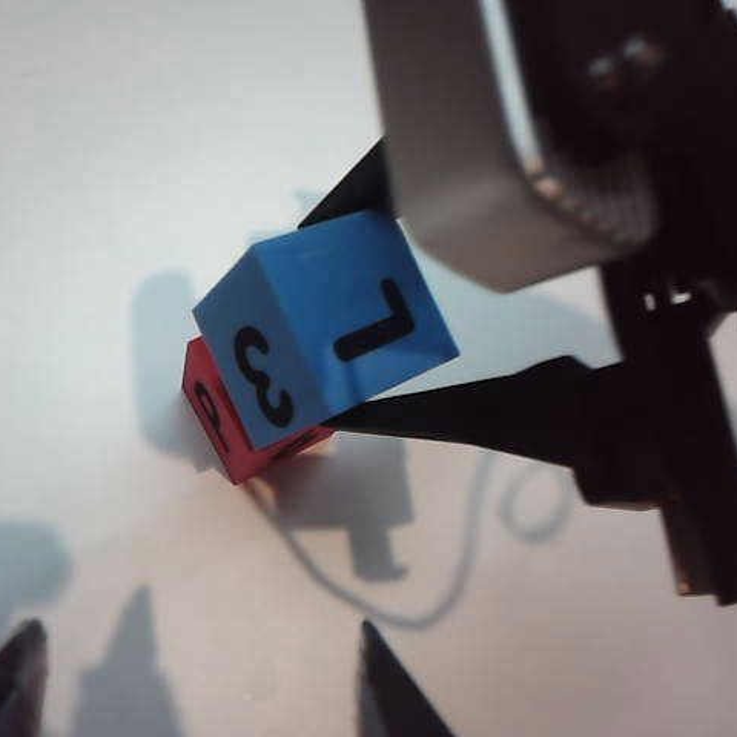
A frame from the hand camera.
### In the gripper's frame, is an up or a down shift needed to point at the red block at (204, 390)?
down

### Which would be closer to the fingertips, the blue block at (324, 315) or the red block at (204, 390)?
the blue block

